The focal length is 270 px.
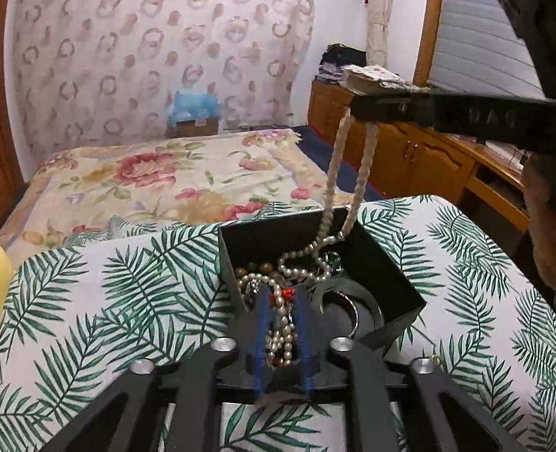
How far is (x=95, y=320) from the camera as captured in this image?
0.609ft

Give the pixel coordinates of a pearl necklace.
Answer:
[331,182]

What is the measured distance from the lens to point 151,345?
0.595 feet

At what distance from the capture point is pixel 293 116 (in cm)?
209.1

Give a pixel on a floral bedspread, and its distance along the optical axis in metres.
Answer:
(163, 180), 0.916 metres

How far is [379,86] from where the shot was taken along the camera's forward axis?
142.0cm

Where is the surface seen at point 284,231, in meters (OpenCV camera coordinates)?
(0.005, 0.005, 0.242)

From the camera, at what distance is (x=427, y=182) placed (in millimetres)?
1278

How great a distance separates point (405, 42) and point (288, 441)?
7.450 feet

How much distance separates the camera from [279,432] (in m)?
0.142

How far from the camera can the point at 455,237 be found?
1.106ft

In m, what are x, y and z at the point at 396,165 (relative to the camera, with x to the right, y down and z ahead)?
(0.707, -0.366, 1.453)

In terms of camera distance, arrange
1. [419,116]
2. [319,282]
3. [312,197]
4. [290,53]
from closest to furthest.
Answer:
[419,116] → [319,282] → [312,197] → [290,53]

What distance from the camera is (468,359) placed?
0.186 metres

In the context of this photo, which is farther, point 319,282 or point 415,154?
point 415,154

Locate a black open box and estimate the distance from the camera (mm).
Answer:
[374,253], 225 mm

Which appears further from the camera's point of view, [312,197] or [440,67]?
[440,67]

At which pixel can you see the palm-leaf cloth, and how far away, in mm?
(111, 305), 201 mm

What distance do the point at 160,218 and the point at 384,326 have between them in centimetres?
70.9

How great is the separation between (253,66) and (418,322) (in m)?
2.038

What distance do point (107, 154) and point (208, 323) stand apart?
1.178m

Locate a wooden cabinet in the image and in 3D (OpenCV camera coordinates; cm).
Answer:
[412,154], at (76.1, -40.6, 132.6)
